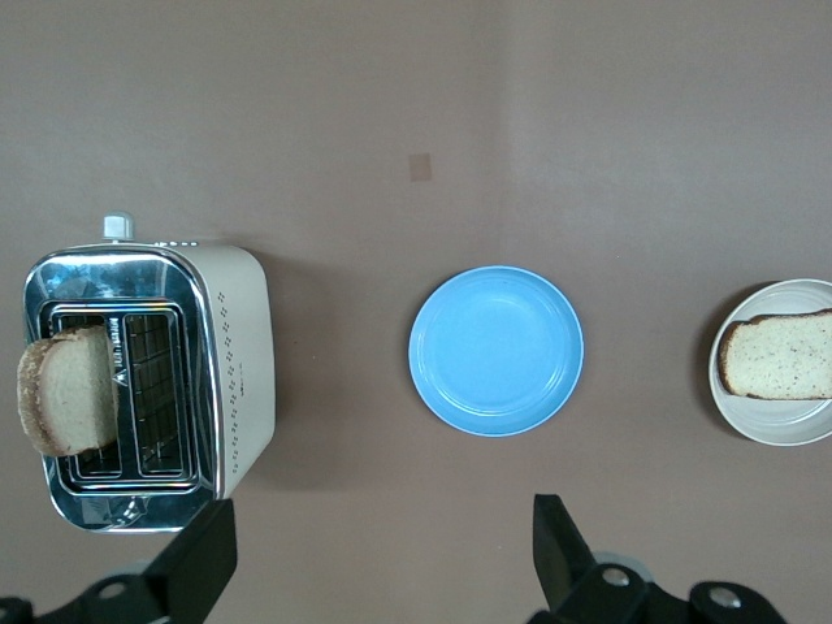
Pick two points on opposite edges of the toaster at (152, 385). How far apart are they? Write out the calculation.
Actual size: about 24.6 cm
Opposite edges: (141, 243), (165, 530)
Apparent size = sqrt((165 - 141)^2 + (530 - 243)^2) = 288 px
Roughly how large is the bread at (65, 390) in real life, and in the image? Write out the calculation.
Actual size: about 9.8 cm
Opposite edges: (61, 331), (71, 454)
Apparent size = sqrt((71 - 61)^2 + (454 - 331)^2) = 123 px
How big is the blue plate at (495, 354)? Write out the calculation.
Actual size: about 19.8 cm
Opposite edges: (410, 351), (583, 351)
Apparent size = 583 - 410 = 173 px
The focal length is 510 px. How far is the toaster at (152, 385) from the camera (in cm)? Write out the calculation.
Depth = focal length * actual size / apparent size = 510 * 24.6 / 288 = 43.6 cm
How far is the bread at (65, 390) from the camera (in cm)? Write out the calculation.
Depth = focal length * actual size / apparent size = 510 * 9.8 / 123 = 40.6 cm
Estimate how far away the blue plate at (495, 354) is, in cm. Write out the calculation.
Depth = focal length * actual size / apparent size = 510 * 19.8 / 173 = 58.4 cm
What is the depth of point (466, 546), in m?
0.63
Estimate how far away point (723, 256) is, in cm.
58.1
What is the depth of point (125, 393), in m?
0.41
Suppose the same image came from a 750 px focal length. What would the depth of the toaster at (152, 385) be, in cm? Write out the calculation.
Depth = focal length * actual size / apparent size = 750 * 24.6 / 288 = 64.1 cm
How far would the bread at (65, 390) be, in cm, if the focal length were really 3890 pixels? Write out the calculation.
Depth = focal length * actual size / apparent size = 3890 * 9.8 / 123 = 309.9 cm
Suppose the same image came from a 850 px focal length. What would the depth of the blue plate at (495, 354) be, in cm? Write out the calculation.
Depth = focal length * actual size / apparent size = 850 * 19.8 / 173 = 97.3 cm
